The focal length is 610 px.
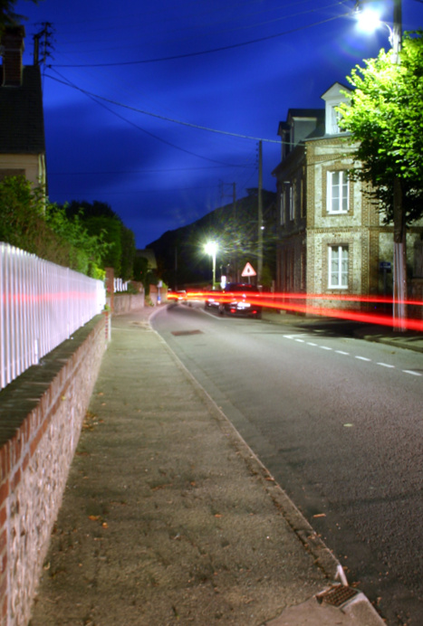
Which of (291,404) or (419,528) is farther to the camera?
(291,404)

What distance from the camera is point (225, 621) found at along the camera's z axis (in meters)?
3.12

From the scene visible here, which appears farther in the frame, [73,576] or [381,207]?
[381,207]

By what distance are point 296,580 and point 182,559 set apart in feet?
2.32

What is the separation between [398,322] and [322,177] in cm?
1505

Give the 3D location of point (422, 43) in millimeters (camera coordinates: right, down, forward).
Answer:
(5774, -7372, 16750)

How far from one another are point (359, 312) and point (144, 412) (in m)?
26.4

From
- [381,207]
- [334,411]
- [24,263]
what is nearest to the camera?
[24,263]

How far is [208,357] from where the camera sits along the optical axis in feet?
49.7

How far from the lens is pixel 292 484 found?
5.47 metres

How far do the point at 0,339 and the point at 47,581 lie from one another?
1.38 m

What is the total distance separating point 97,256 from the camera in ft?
66.2

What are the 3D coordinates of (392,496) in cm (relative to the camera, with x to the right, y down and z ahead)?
(151, 153, 512)

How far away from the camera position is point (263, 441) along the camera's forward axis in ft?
22.9

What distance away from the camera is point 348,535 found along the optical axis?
4.39 meters

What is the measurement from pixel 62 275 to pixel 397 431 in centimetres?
423

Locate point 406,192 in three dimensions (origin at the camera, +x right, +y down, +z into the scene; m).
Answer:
(6.54, -4.06, 20.55)

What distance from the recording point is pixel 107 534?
4113 mm

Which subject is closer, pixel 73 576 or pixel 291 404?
pixel 73 576

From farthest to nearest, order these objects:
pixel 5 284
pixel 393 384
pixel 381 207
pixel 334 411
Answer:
pixel 381 207 > pixel 393 384 > pixel 334 411 > pixel 5 284

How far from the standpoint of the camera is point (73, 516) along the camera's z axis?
4375mm

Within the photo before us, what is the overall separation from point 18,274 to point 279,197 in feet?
130

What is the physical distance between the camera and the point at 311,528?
424 cm
